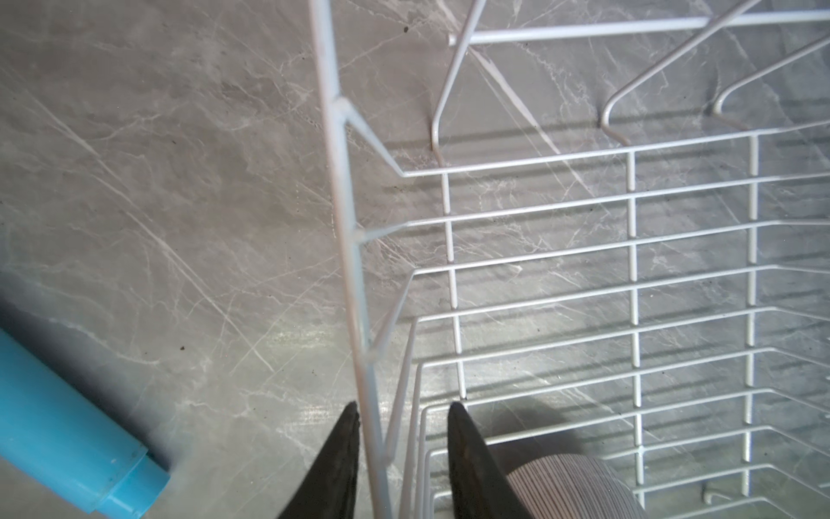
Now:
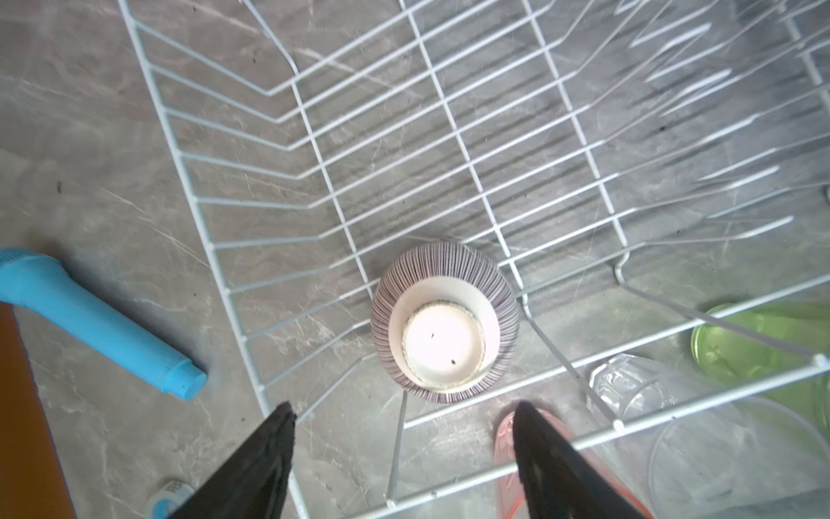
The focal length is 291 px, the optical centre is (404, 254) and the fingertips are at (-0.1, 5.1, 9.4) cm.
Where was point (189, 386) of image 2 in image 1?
[142, 509]
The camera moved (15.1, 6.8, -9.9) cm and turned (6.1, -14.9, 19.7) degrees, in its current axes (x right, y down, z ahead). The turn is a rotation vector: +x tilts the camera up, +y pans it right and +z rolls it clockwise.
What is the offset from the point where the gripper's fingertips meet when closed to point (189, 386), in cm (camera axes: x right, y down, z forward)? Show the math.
Match in image 1: (142, 509)
Lens distortion: small
Corrected for the turn = (142, 509) rotated by (-6.1, 14.9, -19.7) degrees = (329, 586)
Shift in y = 586 - 386 = 200 px
Pixels from centre = 586 - 254 = 332 px
Depth = (focal length * move down - pixels from centre * move ahead) / shift = (291 * 6.8 - 332 * (-9.9)) / 200 = (1978.8 - (-3286.8)) / 200 = 5265.6 / 200 = 26.3 cm
Right of the camera: about -19.4 cm
Down from the camera: about 11.2 cm
From the fingertips = (right, down, depth) - fingertips = (-19.4, 11.2, 26.3) - (-0.1, 5.1, 9.4) = (-19.3, 6.1, 16.9) cm
Would closing now pinch that exact spot? no
